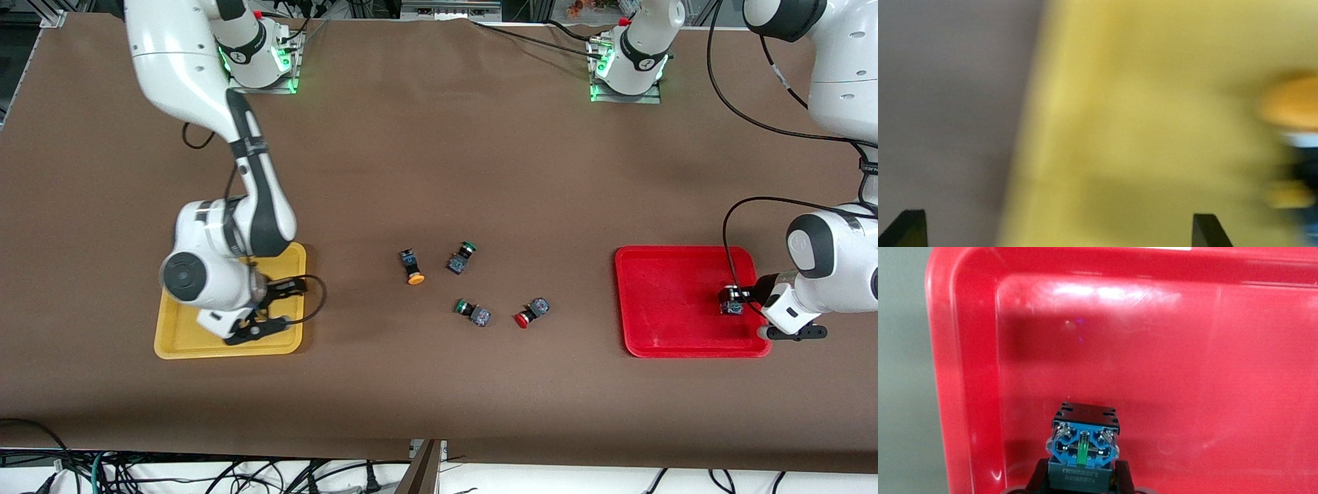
Does the yellow button at <1291, 194> appear on the left or right relative to the tool tip?
A) right
B) left
A) right
For the fingers to point straight at the yellow tray at <1183, 69>, how much horizontal and vertical travel is needed?
A) left: 2.1 inches, then down: 1.9 inches
B) right: 2.1 inches, then up: 1.9 inches
C) left: 2.1 inches, then up: 1.9 inches
D) right: 2.1 inches, then down: 1.9 inches
B) right: 2.1 inches, then up: 1.9 inches
How far does the hand need to go straight ahead to be even with the yellow button at <1291, 194>?
A) 1.5 inches
B) 2.9 inches
A) 1.5 inches
Would the yellow tray at <1183, 69> remain out ahead of the end effector after it moves 0.98 inches forward?
A) No
B) Yes
B) Yes
